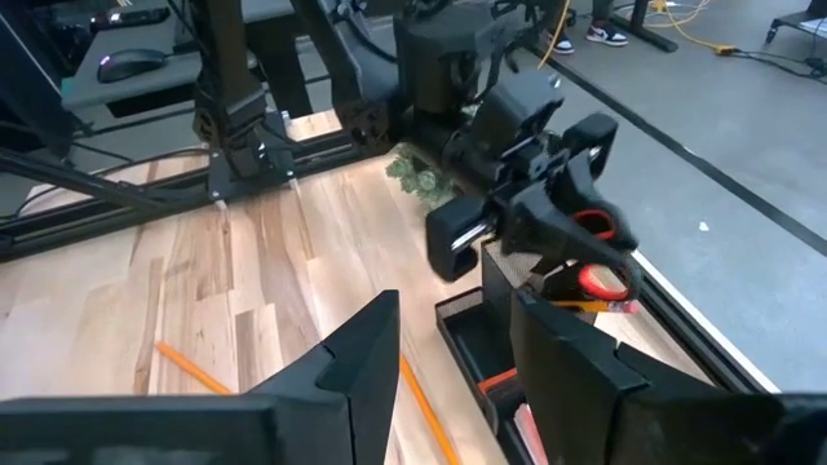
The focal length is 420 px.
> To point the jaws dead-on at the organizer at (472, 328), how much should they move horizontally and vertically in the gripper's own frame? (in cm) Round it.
4 centimeters right / 18 centimeters down
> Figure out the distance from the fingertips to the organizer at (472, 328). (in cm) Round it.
about 31 centimeters
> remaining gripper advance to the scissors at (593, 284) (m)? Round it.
about 0.18 meters
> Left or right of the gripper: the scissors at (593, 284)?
right
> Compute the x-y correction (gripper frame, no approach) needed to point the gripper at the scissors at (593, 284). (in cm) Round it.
11 centimeters right / 9 centimeters down
